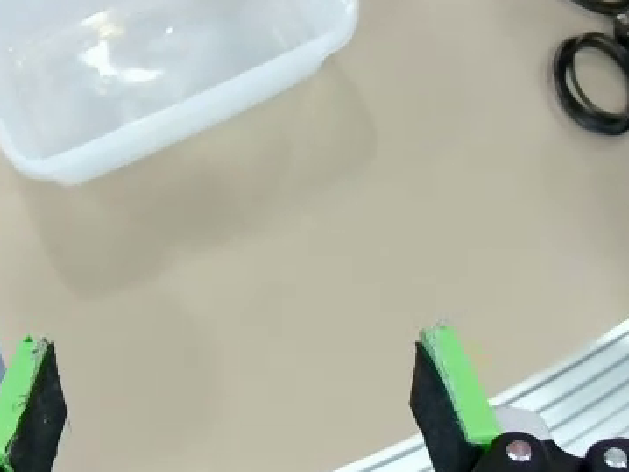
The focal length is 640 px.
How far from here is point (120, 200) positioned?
58.1 cm

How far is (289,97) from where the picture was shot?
0.628 m

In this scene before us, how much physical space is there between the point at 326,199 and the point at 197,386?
21.4 centimetres

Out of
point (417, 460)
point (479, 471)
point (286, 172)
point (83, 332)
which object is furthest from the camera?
point (417, 460)

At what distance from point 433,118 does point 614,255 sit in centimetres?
24.9

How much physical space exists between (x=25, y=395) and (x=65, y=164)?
1.275 feet

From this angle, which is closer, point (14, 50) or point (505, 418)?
point (505, 418)

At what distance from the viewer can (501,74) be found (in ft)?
2.188

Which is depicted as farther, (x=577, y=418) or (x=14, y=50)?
(x=577, y=418)

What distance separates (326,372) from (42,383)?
0.466 meters

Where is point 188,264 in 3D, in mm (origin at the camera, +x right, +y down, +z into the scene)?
(-116, 27, 579)

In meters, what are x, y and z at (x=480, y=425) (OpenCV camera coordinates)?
(0.031, 0.035, 0.112)

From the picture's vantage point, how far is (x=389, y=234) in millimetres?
611

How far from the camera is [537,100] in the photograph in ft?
2.186

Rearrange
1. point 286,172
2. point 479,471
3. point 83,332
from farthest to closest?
point 286,172 → point 83,332 → point 479,471

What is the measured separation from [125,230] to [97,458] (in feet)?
0.705

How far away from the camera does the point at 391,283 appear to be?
23.69 inches

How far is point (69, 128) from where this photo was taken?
0.575 meters

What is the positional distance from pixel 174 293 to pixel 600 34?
1.844 ft

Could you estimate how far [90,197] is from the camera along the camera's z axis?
57.8 centimetres

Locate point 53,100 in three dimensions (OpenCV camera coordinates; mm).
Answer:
(-254, -131, 575)

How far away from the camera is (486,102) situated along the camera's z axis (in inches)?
25.82

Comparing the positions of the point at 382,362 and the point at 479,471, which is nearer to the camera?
the point at 479,471
